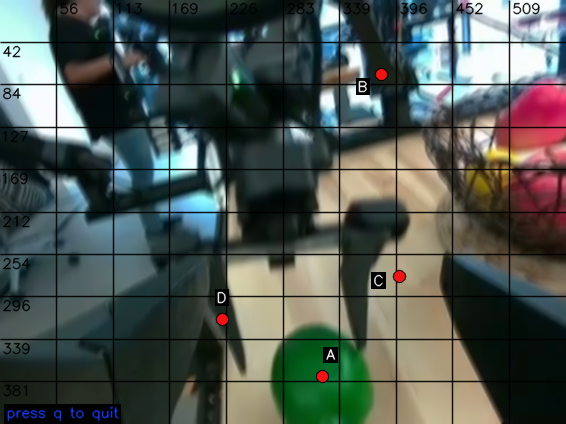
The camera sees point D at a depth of 248 millimetres.
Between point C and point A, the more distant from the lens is point C.
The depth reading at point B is 671 millimetres.
